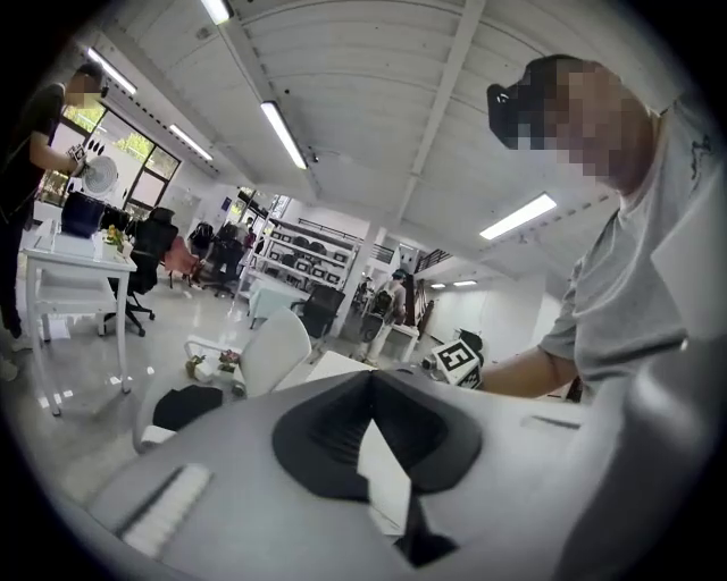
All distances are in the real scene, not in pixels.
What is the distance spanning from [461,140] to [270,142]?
290.0 centimetres

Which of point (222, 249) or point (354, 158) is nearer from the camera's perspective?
point (354, 158)

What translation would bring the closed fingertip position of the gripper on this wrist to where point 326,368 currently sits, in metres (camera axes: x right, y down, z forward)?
(-0.176, 0.288, 0.561)

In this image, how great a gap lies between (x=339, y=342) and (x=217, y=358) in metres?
2.723

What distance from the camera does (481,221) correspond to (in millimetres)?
2508

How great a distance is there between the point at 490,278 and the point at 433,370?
202.24 inches

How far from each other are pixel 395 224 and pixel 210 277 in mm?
4172

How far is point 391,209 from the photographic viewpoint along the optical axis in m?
3.355

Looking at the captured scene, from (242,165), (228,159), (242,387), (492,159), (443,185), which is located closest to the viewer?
(242,387)

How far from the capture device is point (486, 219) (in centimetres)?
237.3

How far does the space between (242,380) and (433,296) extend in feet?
19.135

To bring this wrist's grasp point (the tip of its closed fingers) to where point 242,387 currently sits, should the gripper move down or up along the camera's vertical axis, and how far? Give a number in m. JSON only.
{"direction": "down", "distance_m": 0.397}

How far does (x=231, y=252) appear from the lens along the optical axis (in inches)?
108.67

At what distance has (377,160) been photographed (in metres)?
2.123

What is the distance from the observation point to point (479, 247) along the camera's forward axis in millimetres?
3358

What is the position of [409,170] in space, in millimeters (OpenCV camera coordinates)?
(610, -1661, 2112)

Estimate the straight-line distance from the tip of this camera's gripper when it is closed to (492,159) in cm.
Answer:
234.7

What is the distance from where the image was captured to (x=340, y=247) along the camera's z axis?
3.331 metres

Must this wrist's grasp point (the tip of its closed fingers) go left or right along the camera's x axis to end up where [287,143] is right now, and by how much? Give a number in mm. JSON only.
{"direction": "left", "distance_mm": 1035}

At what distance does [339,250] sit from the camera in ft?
10.622

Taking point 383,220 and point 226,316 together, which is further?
point 383,220

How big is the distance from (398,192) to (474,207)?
1.275m

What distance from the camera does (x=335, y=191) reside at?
3.360 metres

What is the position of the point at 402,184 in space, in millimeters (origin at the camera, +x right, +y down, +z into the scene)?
(578, -1654, 2461)

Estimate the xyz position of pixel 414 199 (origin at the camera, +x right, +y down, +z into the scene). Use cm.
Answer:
(82.7, -154.2, 272.3)

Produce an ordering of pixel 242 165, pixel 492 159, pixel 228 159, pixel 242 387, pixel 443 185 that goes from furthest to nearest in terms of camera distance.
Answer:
pixel 242 165, pixel 228 159, pixel 443 185, pixel 492 159, pixel 242 387

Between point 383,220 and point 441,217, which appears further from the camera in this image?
point 383,220
